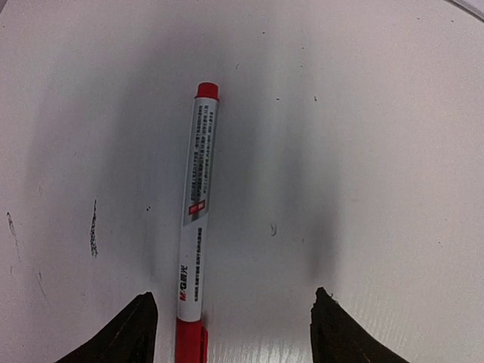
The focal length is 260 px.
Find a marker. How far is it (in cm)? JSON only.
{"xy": [192, 336], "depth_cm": 9.5}
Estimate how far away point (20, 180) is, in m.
0.110
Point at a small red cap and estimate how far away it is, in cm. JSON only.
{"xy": [207, 90], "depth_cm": 10.4}
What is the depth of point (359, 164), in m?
0.107
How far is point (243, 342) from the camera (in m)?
0.100
